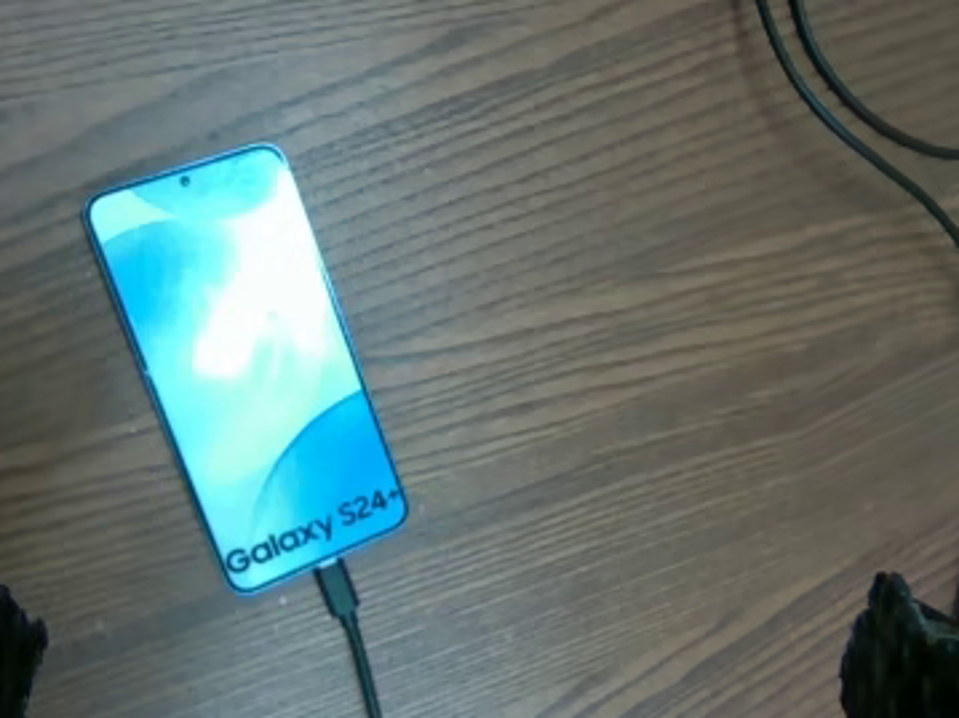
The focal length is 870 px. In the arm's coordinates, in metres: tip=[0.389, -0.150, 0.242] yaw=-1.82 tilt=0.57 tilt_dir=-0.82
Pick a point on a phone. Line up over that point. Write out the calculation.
Phone: pixel (201, 230)
Where the gripper would land: (238, 427)
Offset right in the image ≈ -0.014 m
Offset up in the image ≈ 0.073 m
Image right, in the arm's axes = (cos(yaw), sin(yaw)) = (cos(-1.82), sin(-1.82)) = (-0.247, -0.969)
Image up, in the arm's axes = (-sin(yaw), cos(yaw)) = (0.969, -0.247)
Move = offset right · image right + offset up · image up = -0.014 · (-0.247, -0.969) + 0.073 · (0.969, -0.247) = (0.074, -0.004) m
New position = tip + move = (0.389, -0.150) + (0.074, -0.004) = (0.463, -0.154) m
Length of the move = √(0.074² + (-0.004)²) = 0.074 m
Lined up already (within 0.02 m)? 0.074 ≥ 0.02, so no
